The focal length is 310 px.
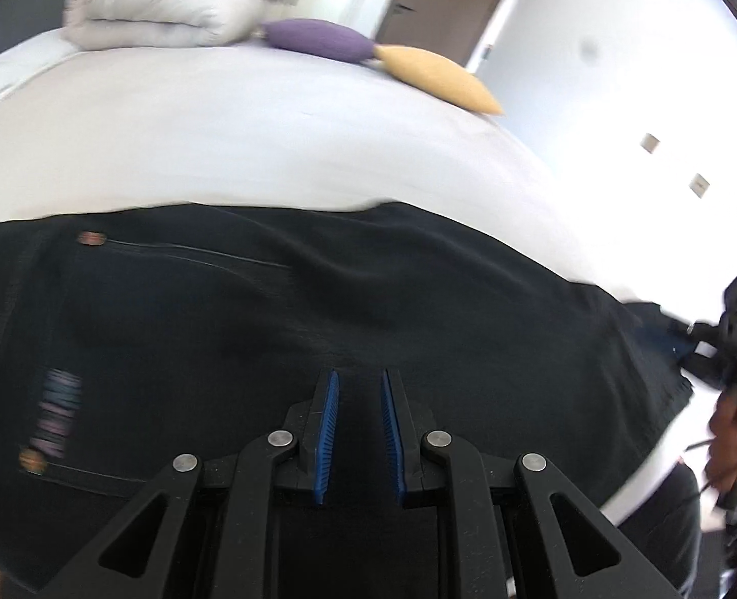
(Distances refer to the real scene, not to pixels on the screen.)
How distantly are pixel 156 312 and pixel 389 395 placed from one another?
10.8 centimetres

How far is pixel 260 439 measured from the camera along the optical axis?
0.245ft

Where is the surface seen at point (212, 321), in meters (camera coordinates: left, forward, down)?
(0.069, 0.128, 0.009)

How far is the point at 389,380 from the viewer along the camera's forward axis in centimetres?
11.1

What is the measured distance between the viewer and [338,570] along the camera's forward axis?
0.082m

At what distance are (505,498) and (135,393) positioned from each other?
134 mm

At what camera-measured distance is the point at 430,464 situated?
72mm

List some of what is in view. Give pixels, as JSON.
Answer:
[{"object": "copper rivet", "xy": [92, 238]}, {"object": "white bed", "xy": [265, 138]}]

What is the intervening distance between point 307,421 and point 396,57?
3.481ft

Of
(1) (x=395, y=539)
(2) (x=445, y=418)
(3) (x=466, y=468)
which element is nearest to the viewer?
(3) (x=466, y=468)

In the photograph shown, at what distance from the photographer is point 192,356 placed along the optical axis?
11.5 cm

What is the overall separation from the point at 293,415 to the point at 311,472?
25mm

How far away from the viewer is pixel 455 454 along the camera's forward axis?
7.1 cm

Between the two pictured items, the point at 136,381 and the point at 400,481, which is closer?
the point at 400,481

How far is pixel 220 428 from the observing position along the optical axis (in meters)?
0.101

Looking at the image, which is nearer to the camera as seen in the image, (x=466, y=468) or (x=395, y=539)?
(x=466, y=468)

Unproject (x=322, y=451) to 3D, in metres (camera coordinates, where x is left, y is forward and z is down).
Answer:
(0.012, 0.075, 0.039)

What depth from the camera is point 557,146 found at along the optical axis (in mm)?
1470
